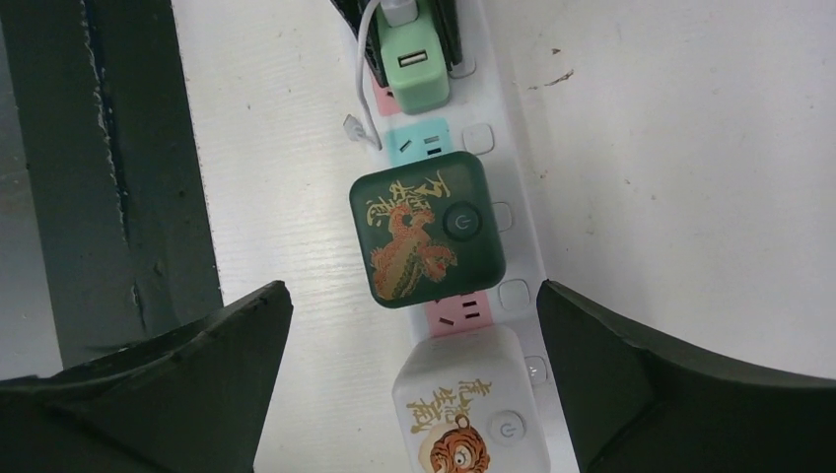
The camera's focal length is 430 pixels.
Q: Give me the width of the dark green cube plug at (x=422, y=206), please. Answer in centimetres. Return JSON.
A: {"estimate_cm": 5}
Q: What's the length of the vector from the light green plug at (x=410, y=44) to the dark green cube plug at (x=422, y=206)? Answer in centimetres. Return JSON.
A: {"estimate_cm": 7}
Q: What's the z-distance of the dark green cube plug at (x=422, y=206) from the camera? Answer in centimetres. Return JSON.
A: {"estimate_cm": 17}
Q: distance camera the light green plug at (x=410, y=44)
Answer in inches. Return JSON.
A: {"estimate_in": 7}
